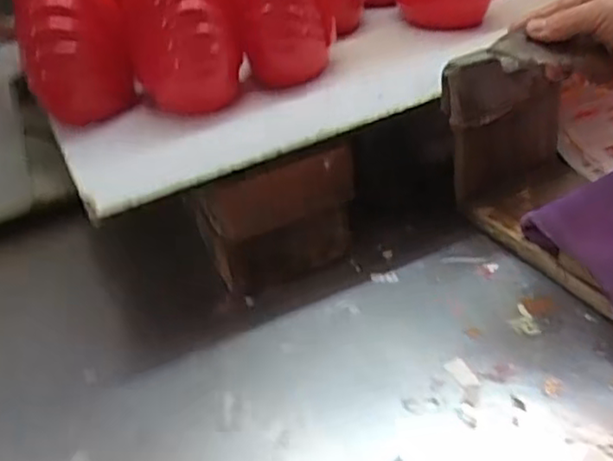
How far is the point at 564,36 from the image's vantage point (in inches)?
19.20

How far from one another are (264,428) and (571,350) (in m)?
0.226

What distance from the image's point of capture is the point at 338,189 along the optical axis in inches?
23.20

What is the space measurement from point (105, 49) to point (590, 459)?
1.620ft

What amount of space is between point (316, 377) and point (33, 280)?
0.981 feet

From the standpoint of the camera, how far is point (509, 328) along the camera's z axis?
52.1cm

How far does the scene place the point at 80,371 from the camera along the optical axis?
21.61 inches

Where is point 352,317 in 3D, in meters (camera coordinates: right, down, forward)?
(0.037, 0.070, 0.559)

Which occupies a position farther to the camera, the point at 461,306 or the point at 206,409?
the point at 461,306

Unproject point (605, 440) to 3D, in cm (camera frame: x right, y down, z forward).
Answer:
(18.7, 13.1, 42.5)

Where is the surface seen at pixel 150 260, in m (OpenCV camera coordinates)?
(-0.147, 0.028, 0.662)

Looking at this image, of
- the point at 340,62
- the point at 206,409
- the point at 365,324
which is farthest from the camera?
the point at 340,62

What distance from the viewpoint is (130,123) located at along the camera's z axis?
624 mm

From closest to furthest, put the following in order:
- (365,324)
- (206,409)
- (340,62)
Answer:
(206,409) → (365,324) → (340,62)

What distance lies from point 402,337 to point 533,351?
98 mm

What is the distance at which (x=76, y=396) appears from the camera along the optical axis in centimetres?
53.0

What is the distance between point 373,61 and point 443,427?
411 mm

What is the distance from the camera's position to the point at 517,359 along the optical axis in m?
0.494

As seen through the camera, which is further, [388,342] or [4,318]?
[4,318]

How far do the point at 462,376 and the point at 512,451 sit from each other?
0.237ft

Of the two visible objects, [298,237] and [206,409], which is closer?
[206,409]

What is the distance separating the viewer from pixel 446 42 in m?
0.737

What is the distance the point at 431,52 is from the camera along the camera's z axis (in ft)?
2.417
